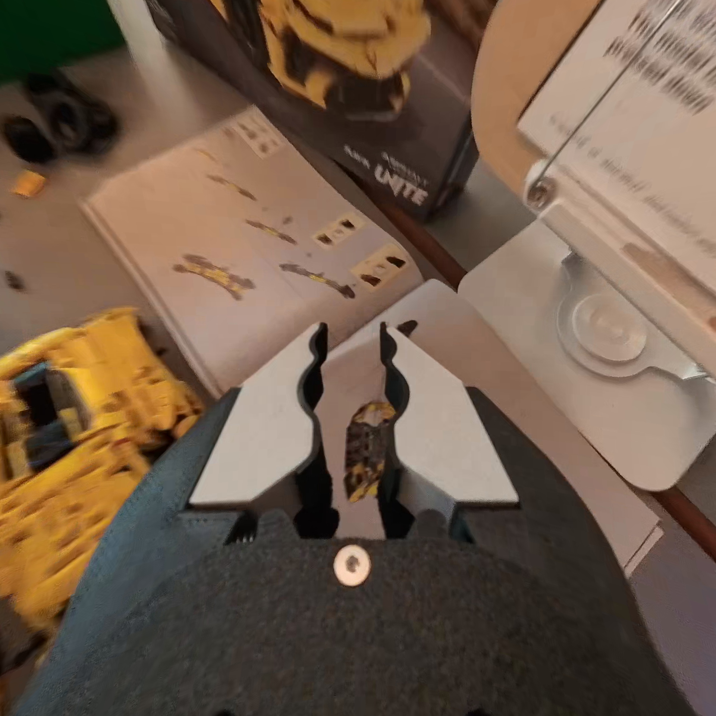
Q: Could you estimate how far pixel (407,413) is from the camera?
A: Its depth is about 8.4 centimetres.
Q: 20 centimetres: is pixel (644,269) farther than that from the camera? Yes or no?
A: No
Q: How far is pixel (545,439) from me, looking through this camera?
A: Close to 23.0 centimetres.
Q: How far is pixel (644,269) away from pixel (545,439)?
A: Looks like 15.1 centimetres.
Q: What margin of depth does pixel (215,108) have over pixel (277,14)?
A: 8.8 centimetres, approximately.
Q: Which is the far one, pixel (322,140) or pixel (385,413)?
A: My answer is pixel (322,140).
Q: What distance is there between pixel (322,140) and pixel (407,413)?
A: About 31.0 centimetres, straight-line.
